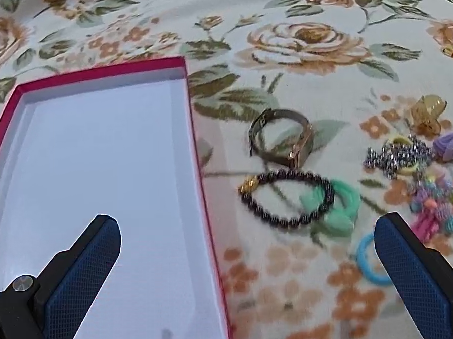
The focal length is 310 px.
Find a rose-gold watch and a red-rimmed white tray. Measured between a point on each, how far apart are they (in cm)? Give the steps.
Rose-gold watch: at (300, 150), depth: about 26.5 cm
Red-rimmed white tray: at (82, 145), depth: about 27.1 cm
Gap in the image plane: about 20.7 cm
Depth gap = 27.1 - 26.5 = 0.6 cm
Total distance = sqrt(gap in the image plane^2 + depth gap^2) = sqrt(20.7^2 + 0.6^2) = 20.7 cm
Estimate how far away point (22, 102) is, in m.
0.299
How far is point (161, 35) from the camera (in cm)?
40.4
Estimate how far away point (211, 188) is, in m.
0.244
